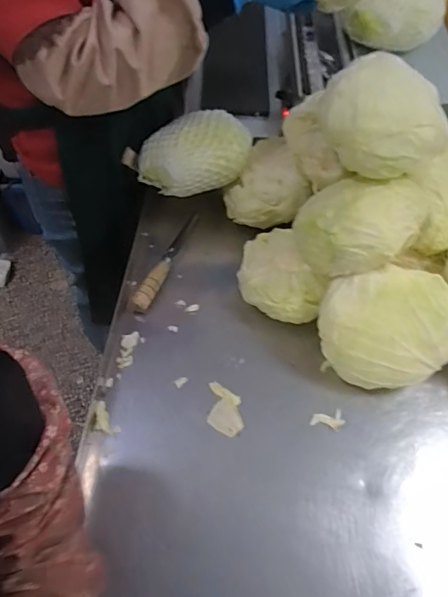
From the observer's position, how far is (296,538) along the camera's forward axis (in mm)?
524

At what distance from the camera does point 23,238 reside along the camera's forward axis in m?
1.710

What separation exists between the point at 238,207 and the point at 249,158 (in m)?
0.087

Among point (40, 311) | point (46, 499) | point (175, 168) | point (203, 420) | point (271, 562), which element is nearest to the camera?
point (46, 499)

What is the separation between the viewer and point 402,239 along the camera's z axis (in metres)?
0.569

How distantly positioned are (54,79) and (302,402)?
0.492 meters

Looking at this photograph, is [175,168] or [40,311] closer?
[175,168]

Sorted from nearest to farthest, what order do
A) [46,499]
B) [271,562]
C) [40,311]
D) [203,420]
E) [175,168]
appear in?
[46,499], [271,562], [203,420], [175,168], [40,311]

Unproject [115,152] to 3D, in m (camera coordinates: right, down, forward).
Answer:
(-0.179, -0.240, 0.745)

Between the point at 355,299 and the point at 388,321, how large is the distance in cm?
4.4

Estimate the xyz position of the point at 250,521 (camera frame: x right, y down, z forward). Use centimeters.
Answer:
(2.8, 25.3, 53.3)

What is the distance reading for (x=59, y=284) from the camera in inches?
65.75

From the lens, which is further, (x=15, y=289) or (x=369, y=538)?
(x=15, y=289)

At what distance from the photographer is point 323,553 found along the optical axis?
1.697ft

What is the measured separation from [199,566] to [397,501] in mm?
236

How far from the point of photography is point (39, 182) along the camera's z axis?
760 millimetres

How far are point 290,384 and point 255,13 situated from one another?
68.7 cm

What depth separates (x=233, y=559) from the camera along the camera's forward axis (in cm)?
51.7

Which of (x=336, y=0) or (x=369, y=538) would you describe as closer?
(x=369, y=538)

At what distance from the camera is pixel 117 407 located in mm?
590

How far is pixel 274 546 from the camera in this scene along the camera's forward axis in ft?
1.712

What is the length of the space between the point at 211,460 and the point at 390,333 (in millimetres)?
259

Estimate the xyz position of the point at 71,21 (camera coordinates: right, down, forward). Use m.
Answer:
(-0.171, -0.309, 0.502)
